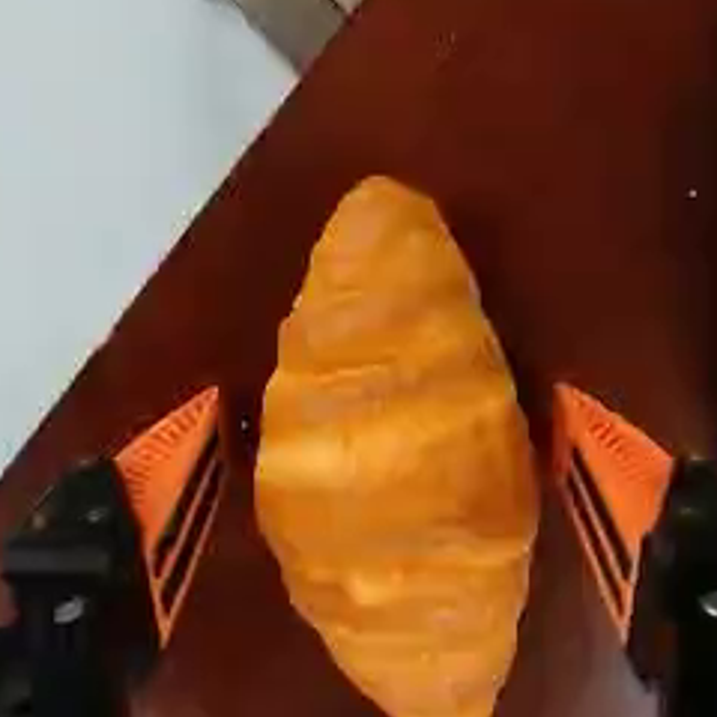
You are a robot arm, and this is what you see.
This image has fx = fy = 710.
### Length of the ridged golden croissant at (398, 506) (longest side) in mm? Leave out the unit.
121

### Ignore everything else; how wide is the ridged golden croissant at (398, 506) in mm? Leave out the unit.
64

